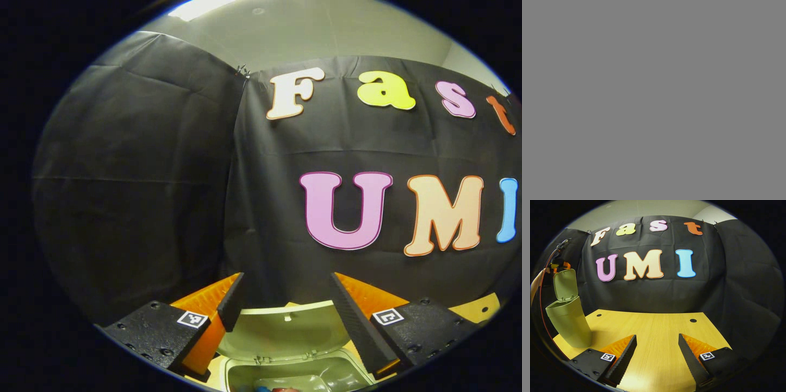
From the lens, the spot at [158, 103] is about 39.6 centimeters away.
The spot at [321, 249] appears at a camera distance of 53.0 centimeters.
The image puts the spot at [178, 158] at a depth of 50.8 centimeters.
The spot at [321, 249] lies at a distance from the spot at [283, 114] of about 60.2 centimeters.
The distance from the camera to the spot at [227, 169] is 71.2 centimeters.
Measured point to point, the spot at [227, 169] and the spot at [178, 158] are 24.1 centimeters apart.
